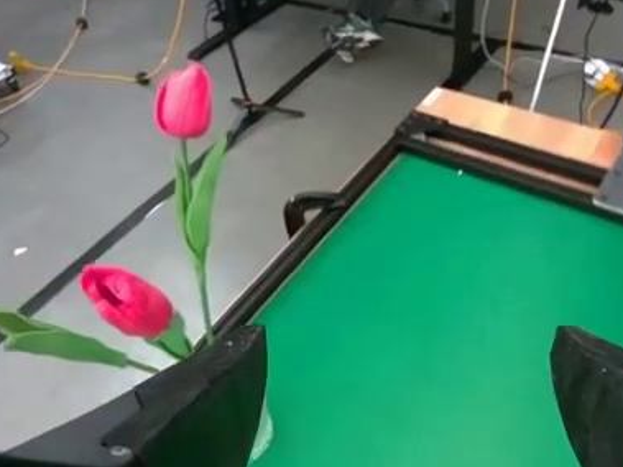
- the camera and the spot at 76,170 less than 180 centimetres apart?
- no
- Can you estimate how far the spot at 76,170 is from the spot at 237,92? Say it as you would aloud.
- seventy-nine centimetres
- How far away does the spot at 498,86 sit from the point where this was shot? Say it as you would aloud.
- two hundred twenty-nine centimetres
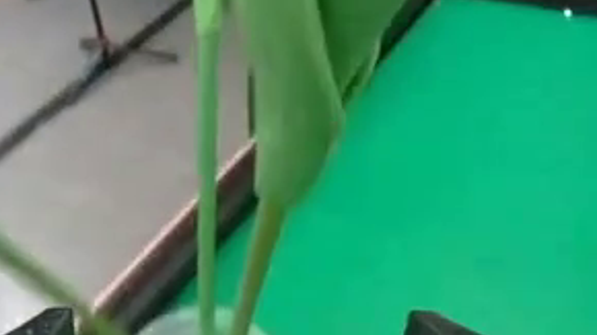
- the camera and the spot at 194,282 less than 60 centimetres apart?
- yes
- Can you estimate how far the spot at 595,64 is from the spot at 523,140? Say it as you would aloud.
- ten centimetres
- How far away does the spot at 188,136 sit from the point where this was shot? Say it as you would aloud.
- one hundred eighty-two centimetres
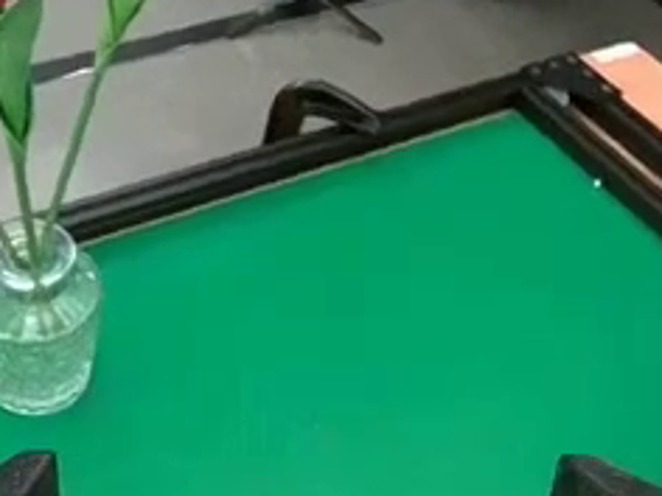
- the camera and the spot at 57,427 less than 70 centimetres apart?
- yes
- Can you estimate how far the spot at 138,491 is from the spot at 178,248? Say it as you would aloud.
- eighteen centimetres
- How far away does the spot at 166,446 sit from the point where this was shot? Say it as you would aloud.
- forty-nine centimetres
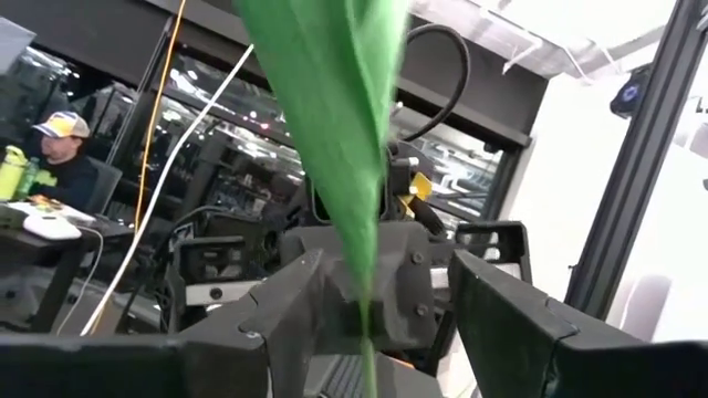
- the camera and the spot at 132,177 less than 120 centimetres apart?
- no
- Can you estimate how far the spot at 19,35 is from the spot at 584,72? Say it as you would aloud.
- four hundred twenty-five centimetres
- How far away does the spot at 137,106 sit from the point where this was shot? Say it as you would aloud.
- two hundred eighty-four centimetres
